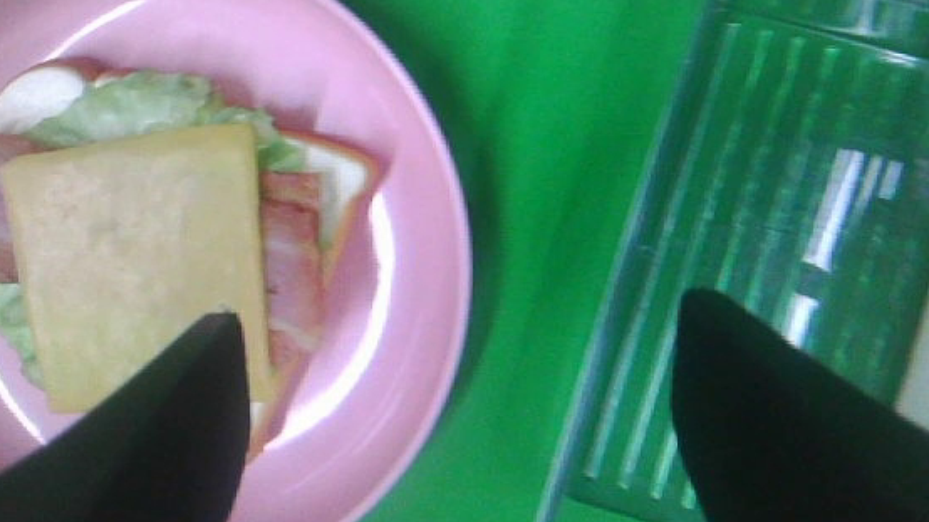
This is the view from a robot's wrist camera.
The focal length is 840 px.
Question: Please check if the fingers are aligned to the plate at (138, 2) within 4.3 cm.
Answer: no

Question: The yellow cheese at (134, 229): still ahead of the fingertips after they advance 8 cm in the direction they face?
Answer: yes

Question: Is the gripper going to be short of the plate at (138, 2) even after moving 11 cm in the direction it points?
Answer: yes

Question: Could you work out how far sideways the hand must move to line up with the yellow cheese at (134, 229)? Measure in cm. Just the number. Count left as positive.
Answer: 9.9

